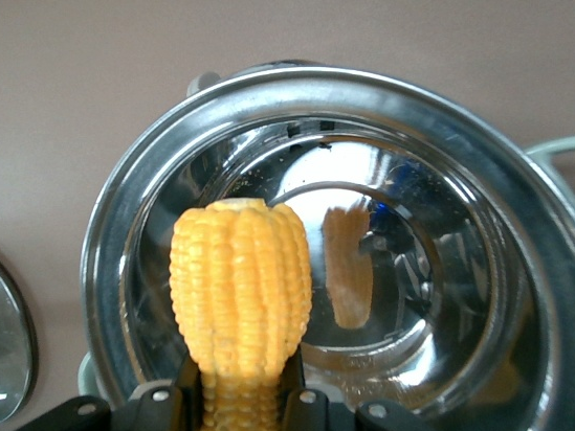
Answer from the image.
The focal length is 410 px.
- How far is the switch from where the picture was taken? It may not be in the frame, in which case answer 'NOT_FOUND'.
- NOT_FOUND
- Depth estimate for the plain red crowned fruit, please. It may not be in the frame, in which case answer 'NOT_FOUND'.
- NOT_FOUND
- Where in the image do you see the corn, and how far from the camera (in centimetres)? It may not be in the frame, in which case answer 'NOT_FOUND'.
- (241, 281), 12.5 cm
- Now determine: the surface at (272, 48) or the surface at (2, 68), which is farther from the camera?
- The surface at (2, 68), it's more distant.
